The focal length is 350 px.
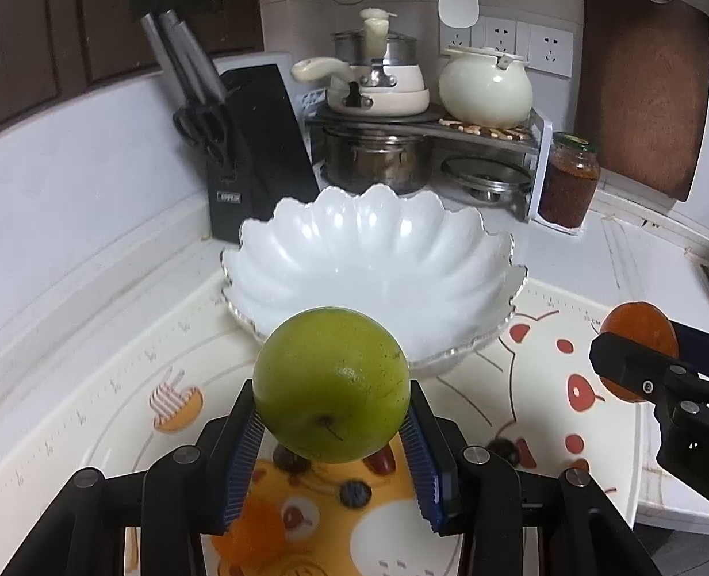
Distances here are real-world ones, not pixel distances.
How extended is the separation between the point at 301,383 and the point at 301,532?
17.1 cm

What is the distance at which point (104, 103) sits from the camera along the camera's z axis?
29.5 centimetres

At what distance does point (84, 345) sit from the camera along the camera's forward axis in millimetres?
314

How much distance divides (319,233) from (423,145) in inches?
10.47

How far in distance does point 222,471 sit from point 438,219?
39.1cm

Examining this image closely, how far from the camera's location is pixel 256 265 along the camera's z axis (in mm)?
356

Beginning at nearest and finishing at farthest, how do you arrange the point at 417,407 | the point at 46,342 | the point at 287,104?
the point at 417,407, the point at 46,342, the point at 287,104

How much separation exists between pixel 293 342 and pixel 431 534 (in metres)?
0.187

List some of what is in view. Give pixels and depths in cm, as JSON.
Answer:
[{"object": "white scalloped bowl", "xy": [370, 248], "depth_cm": 43.0}, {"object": "worktop", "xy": [557, 261], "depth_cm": 43.9}, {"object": "green apple", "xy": [332, 386], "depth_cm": 8.7}, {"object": "printed mat", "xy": [65, 443], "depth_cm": 21.7}]

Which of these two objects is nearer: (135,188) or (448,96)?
(135,188)

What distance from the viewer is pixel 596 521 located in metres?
0.052

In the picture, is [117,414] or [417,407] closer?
[417,407]

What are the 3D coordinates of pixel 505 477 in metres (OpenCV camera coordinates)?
(0.035, 0.043, 0.067)

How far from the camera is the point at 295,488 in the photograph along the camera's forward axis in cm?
21.6

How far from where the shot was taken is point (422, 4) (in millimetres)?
517

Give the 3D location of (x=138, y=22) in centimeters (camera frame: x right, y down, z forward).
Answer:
(-29.5, -38.3, 32.2)

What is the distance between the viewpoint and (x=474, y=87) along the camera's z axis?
0.456 meters

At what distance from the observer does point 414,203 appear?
1.404ft
